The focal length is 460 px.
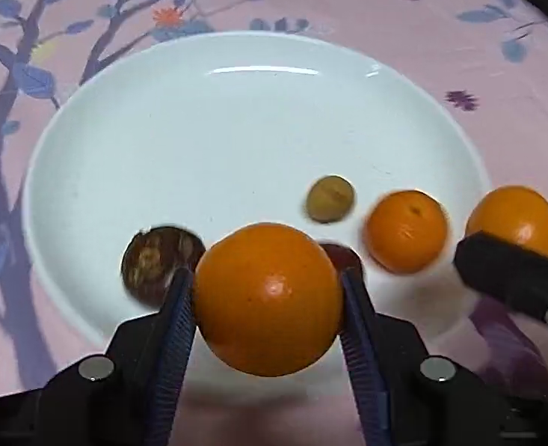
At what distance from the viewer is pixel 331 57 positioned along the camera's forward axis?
1.029ft

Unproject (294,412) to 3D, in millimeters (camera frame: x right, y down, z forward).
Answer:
(9, 86, 196)

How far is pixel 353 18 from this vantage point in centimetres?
39.8

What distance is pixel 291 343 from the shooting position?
0.343 ft

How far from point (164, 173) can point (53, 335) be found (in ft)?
0.37

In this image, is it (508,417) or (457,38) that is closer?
(508,417)

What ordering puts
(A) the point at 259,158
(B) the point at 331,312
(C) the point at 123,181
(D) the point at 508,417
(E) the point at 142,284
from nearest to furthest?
(D) the point at 508,417, (B) the point at 331,312, (E) the point at 142,284, (C) the point at 123,181, (A) the point at 259,158

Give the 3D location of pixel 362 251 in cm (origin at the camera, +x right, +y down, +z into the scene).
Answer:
(4.8, 1.6, 24.5)

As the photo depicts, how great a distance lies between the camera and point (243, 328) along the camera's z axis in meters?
0.10

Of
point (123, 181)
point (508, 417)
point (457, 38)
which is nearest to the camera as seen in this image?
point (508, 417)

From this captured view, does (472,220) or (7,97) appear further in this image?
(7,97)

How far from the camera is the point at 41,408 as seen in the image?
0.219 ft

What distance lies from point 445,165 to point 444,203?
26mm

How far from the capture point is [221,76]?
30.7 cm

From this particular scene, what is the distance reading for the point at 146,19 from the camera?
0.35m

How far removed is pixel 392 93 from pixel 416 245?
0.13m

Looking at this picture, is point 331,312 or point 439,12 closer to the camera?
point 331,312

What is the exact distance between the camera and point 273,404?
0.648ft

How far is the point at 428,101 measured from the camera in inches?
11.31

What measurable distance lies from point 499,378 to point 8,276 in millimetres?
263

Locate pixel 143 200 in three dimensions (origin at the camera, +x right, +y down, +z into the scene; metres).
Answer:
(-0.073, -0.012, 0.251)

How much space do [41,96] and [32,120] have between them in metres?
0.03

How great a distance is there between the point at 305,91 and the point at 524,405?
0.27 metres
